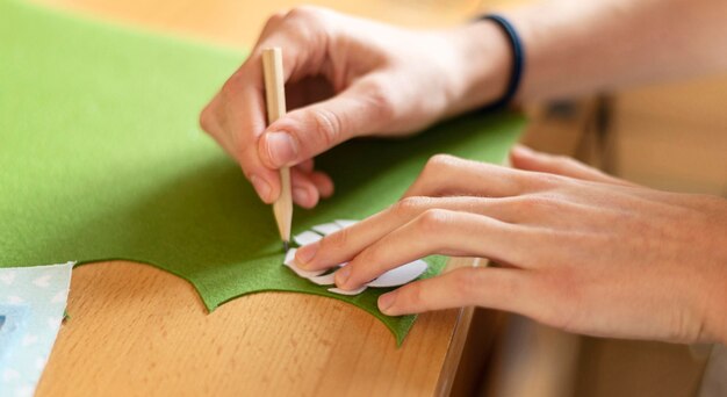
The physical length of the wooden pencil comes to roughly 8.5 centimetres.
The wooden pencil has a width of 0.7 centimetres.
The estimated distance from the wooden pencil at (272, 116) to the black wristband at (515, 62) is 16.8 centimetres.
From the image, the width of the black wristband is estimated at 0.6 centimetres.
